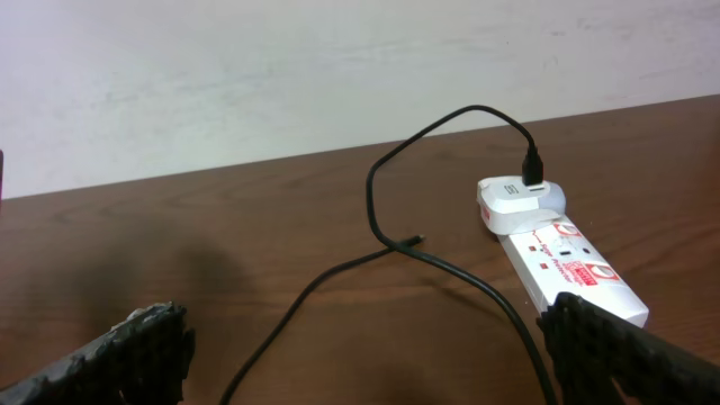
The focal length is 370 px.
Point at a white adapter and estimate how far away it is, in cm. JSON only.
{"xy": [558, 263], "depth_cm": 28.7}
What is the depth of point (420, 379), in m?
0.254
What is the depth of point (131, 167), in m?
0.642
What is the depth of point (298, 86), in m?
0.568
